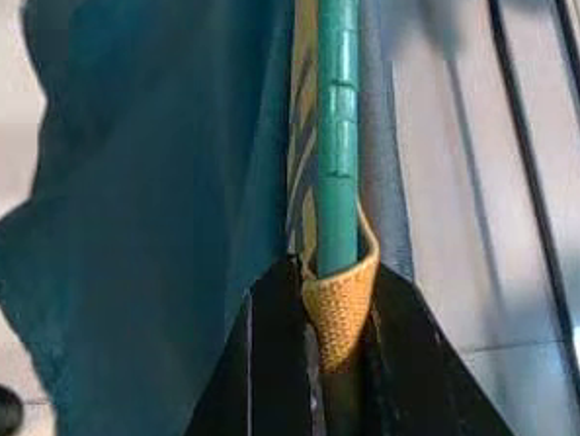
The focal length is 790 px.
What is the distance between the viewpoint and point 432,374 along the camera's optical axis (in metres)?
0.079

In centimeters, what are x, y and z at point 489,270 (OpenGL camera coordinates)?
(25.0, -6.4, -101.5)

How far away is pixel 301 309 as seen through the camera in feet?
0.268

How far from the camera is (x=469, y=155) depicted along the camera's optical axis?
1.049 meters

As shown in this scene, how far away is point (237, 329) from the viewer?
8.0cm

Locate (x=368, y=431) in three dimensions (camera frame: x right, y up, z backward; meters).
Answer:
(0.007, -0.020, -0.078)

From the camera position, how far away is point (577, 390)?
100.7 centimetres

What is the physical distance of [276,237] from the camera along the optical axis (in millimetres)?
113

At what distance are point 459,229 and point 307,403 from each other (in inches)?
38.06

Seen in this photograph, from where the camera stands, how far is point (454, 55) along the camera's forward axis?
1085mm

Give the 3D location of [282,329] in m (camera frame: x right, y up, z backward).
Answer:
(-0.001, -0.011, -0.080)

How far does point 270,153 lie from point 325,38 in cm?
3.6

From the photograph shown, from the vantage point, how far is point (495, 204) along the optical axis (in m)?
1.042

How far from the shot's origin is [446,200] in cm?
102.2

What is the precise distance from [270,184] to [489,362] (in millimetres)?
919
